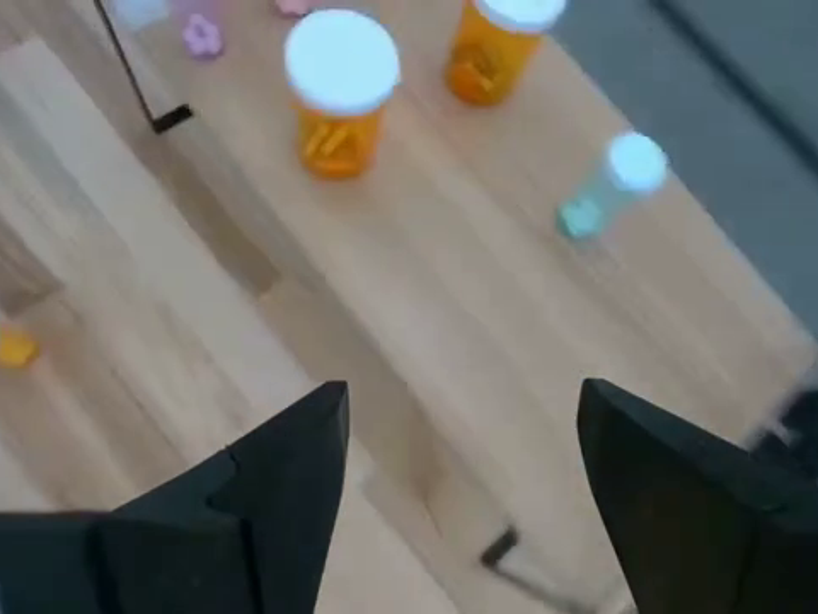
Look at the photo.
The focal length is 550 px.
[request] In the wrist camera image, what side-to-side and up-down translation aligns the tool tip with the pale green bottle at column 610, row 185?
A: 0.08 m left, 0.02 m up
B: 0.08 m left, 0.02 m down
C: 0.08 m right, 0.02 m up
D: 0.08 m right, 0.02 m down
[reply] C
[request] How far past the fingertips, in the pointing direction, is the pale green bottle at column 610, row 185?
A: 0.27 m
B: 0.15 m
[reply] B
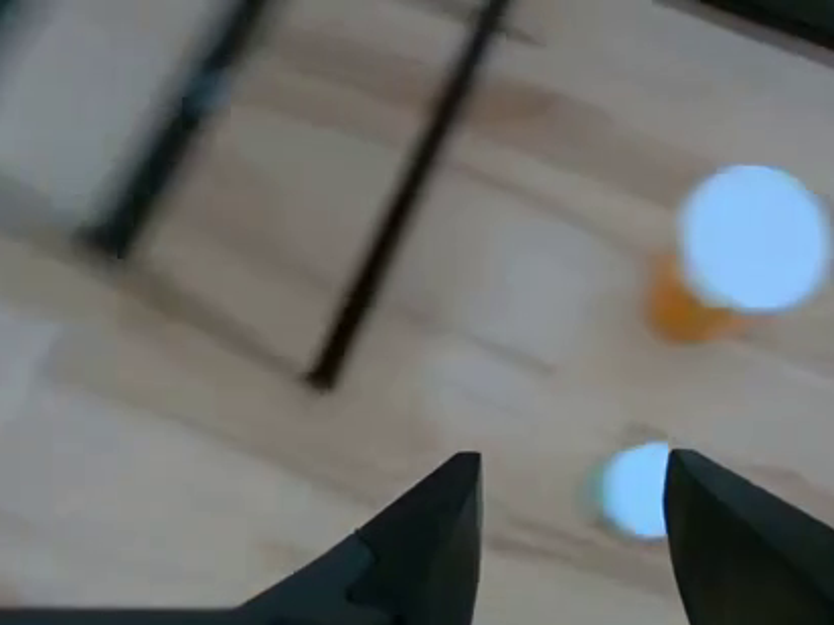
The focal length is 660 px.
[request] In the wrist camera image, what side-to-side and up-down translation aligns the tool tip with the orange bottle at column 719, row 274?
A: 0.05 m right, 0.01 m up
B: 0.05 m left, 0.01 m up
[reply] A
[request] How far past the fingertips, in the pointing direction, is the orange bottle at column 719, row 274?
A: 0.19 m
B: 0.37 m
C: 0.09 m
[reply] C
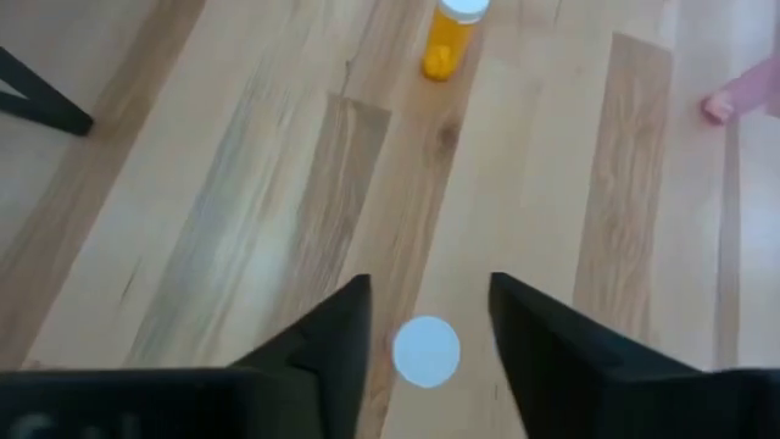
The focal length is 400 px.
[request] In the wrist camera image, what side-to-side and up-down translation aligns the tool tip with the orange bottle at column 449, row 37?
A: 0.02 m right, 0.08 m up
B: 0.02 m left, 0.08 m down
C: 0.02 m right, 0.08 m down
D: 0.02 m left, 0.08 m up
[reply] A
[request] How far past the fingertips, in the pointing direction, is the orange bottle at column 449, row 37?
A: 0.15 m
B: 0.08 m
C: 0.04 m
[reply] A
